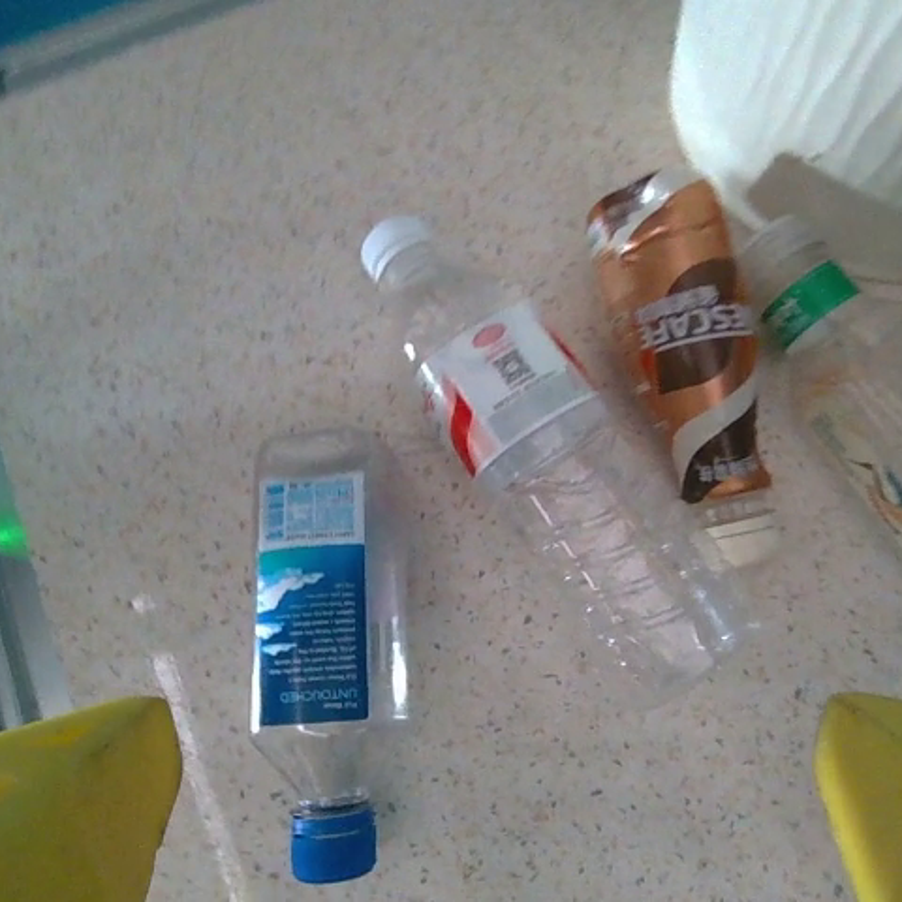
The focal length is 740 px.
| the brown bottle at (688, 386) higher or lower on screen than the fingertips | Higher. |
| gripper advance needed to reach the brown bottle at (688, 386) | 20 centimetres. |
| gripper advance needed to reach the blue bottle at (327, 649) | 13 centimetres. |
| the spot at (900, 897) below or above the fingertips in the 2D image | Below. |
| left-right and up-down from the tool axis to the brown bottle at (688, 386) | Right by 8 centimetres, down by 3 centimetres. |
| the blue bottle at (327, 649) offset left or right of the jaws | Left by 6 centimetres. |
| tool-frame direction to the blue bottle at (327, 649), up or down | Down. |
